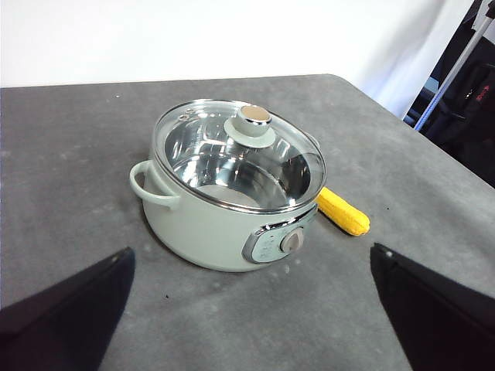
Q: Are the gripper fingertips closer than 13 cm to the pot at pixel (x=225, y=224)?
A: no
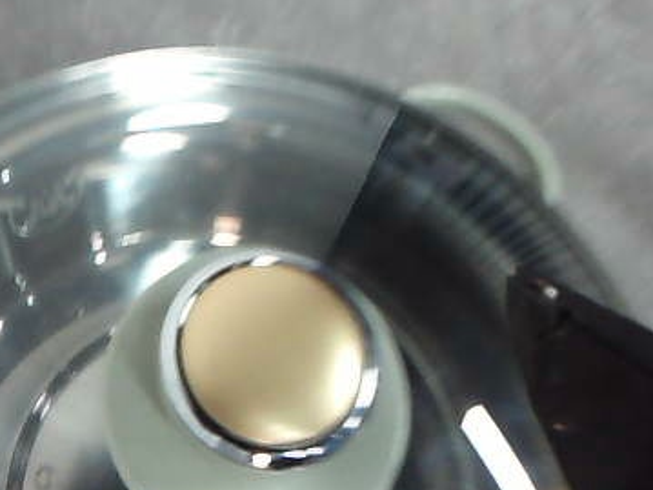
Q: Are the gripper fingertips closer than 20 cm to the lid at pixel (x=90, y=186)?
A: yes
